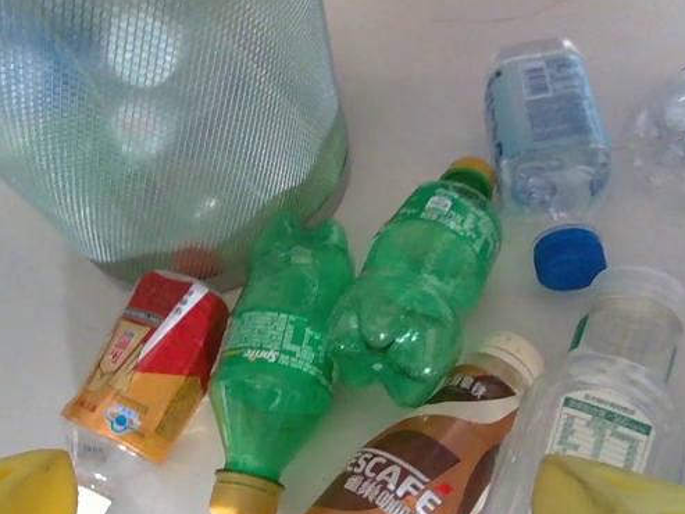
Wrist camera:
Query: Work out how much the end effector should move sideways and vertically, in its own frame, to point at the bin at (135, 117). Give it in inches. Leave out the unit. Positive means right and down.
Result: -2.9, -1.2
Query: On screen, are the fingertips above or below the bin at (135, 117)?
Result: below
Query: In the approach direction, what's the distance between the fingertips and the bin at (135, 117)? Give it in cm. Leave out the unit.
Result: 17.9
